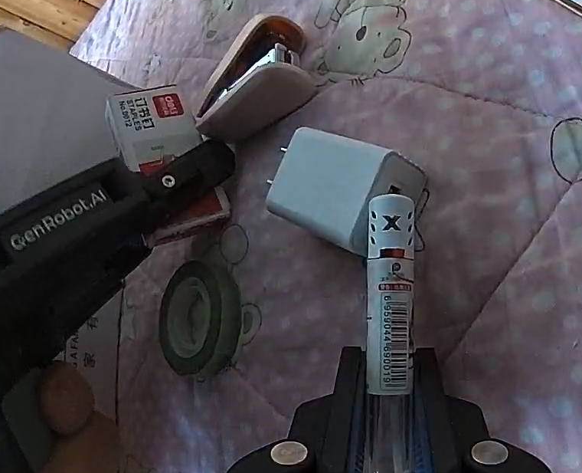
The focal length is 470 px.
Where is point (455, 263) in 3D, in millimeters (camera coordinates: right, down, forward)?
(43, 7, 119)

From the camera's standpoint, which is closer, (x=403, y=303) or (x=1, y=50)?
(x=403, y=303)

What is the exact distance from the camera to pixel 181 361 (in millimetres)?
188

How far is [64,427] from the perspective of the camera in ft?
0.417

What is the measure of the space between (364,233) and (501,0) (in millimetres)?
88

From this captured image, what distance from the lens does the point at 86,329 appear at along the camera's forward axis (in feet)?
0.787

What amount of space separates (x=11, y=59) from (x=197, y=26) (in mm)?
123

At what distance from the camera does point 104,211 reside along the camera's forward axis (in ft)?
0.459

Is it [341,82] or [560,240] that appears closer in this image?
[560,240]

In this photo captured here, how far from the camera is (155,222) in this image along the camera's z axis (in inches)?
6.63

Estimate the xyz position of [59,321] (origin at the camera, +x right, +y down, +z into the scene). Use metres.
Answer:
(-0.073, 0.025, 0.132)

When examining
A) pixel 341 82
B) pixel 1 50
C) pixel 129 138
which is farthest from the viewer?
pixel 1 50

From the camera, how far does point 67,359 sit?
0.748 ft

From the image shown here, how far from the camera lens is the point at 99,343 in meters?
0.246

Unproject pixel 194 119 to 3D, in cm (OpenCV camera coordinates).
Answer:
(-4.5, -5.2, 20.8)

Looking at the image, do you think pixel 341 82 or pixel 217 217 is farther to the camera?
pixel 217 217

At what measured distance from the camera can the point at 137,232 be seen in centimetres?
15.6

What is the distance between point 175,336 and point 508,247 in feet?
0.460

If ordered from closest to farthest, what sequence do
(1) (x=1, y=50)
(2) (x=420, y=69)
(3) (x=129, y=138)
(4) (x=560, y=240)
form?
(4) (x=560, y=240) → (2) (x=420, y=69) → (3) (x=129, y=138) → (1) (x=1, y=50)

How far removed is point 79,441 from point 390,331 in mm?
104

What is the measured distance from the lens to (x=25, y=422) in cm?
12.1

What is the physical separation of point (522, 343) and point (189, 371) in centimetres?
13.1

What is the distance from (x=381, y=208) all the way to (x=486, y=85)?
0.054 metres
